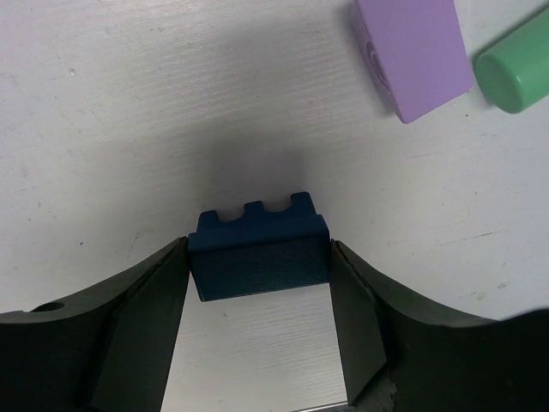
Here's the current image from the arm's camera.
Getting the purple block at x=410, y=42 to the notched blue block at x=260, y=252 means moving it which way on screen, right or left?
left

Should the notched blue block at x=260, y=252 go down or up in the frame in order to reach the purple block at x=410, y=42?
up

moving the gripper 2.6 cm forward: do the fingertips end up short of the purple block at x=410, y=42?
Yep.

